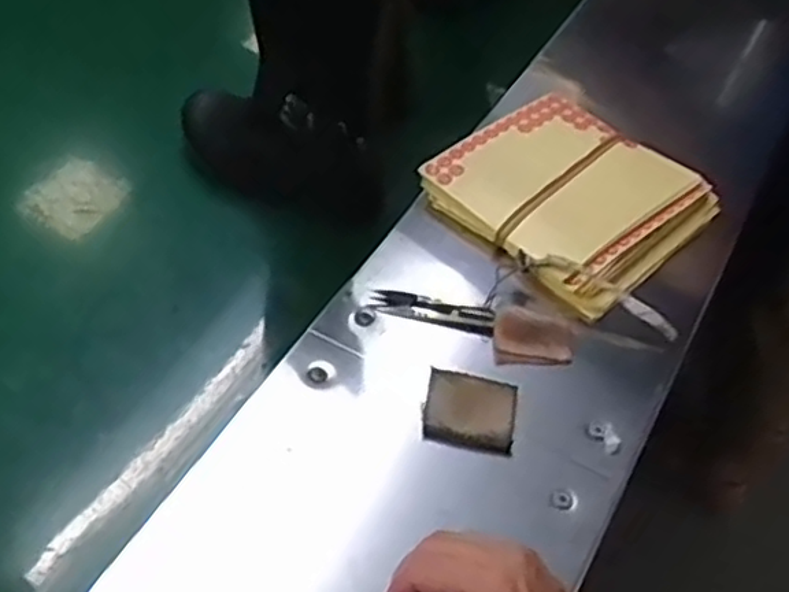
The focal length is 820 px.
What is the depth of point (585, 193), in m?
0.661
